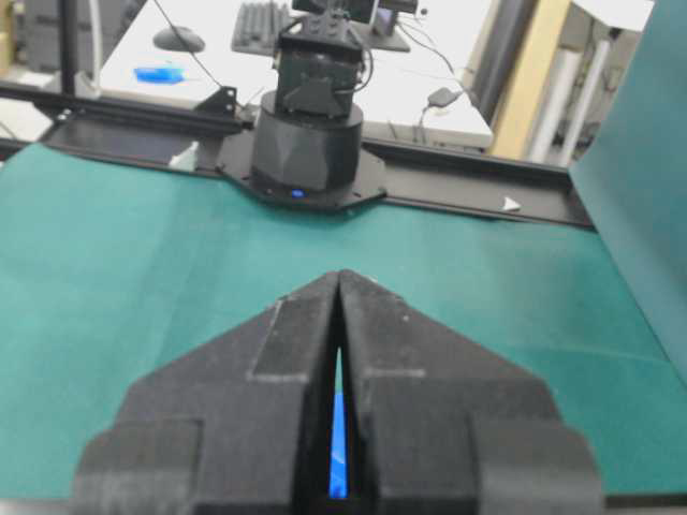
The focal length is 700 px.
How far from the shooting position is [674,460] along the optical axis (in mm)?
521

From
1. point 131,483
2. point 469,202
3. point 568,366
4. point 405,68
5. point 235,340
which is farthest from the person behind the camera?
point 405,68

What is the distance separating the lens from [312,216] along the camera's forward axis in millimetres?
743

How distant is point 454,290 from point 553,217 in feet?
0.787

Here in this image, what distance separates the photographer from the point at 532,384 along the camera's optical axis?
0.297 feet

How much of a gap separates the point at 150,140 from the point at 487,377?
81.3 cm

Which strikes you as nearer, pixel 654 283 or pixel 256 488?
pixel 256 488

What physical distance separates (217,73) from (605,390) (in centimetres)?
80.5

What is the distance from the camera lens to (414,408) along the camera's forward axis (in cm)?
8.2

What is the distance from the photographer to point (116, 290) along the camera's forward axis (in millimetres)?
579

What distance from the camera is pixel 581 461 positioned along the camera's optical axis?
0.077 metres

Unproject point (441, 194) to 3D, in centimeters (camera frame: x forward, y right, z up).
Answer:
(84.3, 12.4, 8.8)

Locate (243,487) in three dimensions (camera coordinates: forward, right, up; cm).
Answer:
(7.7, -1.1, -2.4)

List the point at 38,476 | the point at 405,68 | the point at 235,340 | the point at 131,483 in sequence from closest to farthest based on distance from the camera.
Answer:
the point at 131,483 < the point at 235,340 < the point at 38,476 < the point at 405,68

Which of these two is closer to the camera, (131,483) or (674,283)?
(131,483)

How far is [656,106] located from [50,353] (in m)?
0.578

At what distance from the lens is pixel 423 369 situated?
0.307ft

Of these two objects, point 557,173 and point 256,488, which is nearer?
point 256,488

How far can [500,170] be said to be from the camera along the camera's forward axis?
0.922 metres

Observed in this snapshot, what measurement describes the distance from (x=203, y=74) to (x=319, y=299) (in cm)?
107.8

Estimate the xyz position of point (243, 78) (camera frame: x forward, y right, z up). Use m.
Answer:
(1.128, -0.155, 0.306)

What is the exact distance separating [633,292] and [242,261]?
39.6cm

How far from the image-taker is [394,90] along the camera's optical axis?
1.244m
